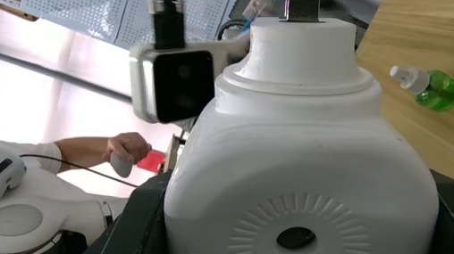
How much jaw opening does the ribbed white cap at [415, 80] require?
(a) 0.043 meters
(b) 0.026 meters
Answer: (b)
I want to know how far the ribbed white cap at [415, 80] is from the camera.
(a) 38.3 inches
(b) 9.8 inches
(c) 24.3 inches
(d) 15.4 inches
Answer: (d)
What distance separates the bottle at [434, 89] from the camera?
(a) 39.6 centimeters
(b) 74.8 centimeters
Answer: (a)
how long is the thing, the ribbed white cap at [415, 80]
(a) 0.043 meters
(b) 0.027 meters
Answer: (a)
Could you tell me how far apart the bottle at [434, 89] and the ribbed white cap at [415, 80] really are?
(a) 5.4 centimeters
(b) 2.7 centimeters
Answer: (b)
